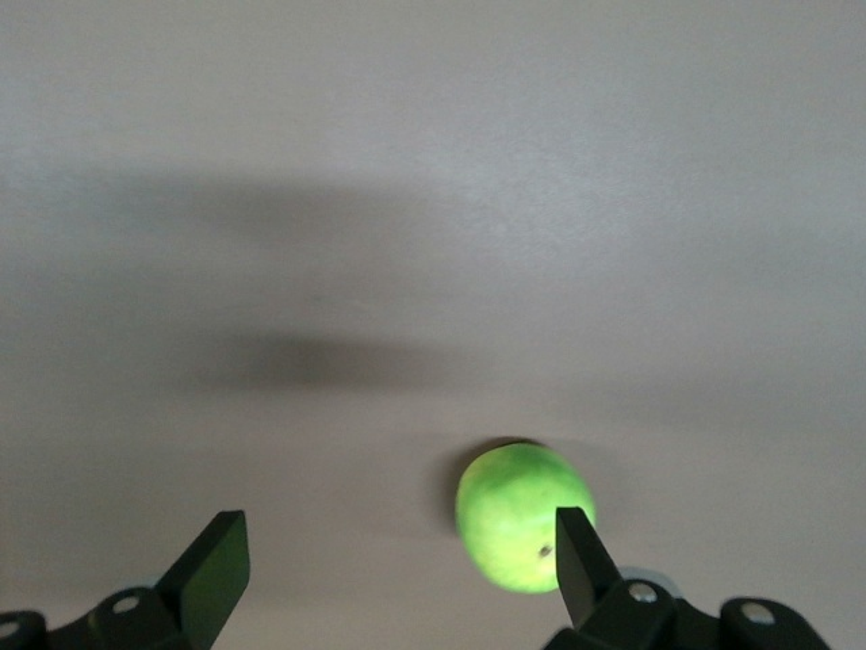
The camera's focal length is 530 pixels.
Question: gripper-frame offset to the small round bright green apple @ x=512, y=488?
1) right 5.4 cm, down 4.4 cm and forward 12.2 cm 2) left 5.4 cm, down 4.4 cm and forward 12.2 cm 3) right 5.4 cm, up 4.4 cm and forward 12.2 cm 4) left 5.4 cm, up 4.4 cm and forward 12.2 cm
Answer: 1

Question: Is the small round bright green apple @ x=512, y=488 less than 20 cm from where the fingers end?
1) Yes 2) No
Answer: 1

